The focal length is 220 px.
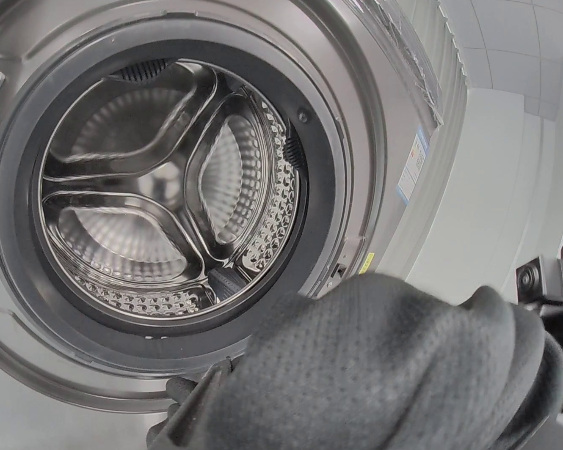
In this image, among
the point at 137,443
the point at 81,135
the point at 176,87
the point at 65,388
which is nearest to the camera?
the point at 65,388

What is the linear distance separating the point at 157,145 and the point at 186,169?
70mm

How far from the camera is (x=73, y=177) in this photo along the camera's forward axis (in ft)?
0.91

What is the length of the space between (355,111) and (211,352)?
303 mm

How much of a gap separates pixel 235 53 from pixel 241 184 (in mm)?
372

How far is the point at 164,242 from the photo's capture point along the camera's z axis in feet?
1.37

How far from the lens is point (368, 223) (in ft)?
0.95

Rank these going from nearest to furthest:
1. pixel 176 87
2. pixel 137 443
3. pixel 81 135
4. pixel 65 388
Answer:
pixel 65 388
pixel 137 443
pixel 81 135
pixel 176 87

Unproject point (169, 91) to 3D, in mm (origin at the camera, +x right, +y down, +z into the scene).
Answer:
(-199, -261, 350)

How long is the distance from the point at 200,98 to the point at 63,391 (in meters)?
0.50

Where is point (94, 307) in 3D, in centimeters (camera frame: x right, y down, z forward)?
(-19.3, 8.4, 16.7)

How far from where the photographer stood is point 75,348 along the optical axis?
11.4 cm

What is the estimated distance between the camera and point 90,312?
0.16 metres

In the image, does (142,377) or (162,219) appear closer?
(142,377)

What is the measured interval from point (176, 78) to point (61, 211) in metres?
0.33

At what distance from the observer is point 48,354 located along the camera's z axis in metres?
0.10

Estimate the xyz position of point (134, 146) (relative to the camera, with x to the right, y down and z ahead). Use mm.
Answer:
(-253, -149, 328)

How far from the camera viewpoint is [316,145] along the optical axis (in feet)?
0.72

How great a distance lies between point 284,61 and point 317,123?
0.207 feet

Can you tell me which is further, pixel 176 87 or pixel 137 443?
pixel 176 87

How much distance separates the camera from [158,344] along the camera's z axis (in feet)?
0.65

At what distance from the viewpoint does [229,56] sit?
143 mm

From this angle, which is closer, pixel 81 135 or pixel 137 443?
pixel 137 443
